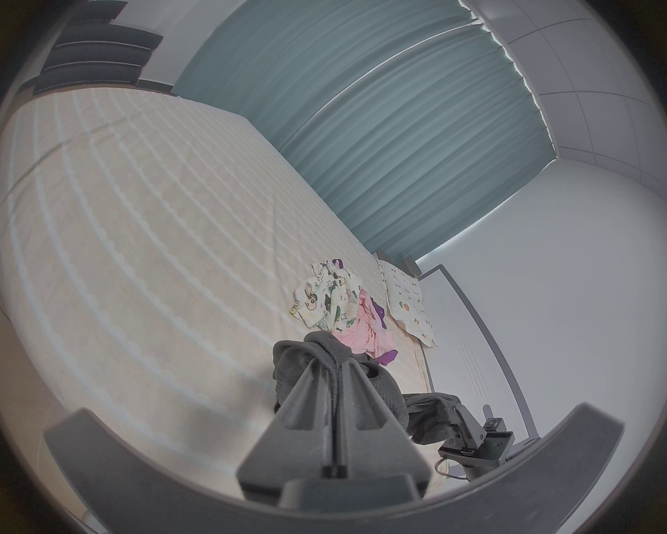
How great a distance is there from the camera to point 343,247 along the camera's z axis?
101.5 cm

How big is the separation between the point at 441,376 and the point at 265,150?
1692 millimetres

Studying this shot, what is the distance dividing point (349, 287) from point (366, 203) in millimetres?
1281

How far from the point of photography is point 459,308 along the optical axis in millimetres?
1077

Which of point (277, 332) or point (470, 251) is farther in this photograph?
point (470, 251)

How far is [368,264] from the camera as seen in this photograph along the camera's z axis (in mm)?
1234

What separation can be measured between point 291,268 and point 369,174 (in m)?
1.34

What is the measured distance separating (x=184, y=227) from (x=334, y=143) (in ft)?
4.87

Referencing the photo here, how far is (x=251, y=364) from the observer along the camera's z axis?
0.899ft

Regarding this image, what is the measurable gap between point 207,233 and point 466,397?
1.25m

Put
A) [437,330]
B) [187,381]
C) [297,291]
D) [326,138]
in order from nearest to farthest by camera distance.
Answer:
1. [187,381]
2. [297,291]
3. [437,330]
4. [326,138]

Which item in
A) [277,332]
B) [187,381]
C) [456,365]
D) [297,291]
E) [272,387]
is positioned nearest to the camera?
[187,381]

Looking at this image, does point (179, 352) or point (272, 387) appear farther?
point (272, 387)

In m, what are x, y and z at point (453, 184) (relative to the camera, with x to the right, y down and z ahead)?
(1.128, -0.774, 1.410)

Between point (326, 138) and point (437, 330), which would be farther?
point (326, 138)

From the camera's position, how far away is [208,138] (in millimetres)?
517

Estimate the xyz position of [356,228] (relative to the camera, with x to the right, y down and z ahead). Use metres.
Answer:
(0.231, -0.382, 1.765)

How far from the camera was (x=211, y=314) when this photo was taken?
0.27 metres

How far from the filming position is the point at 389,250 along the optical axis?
6.087 ft

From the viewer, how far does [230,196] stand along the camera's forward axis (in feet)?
1.54

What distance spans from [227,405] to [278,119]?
187.5cm

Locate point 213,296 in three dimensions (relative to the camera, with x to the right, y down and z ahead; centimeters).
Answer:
(-21.7, 5.3, 28.9)

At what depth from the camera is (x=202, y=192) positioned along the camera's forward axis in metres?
0.39
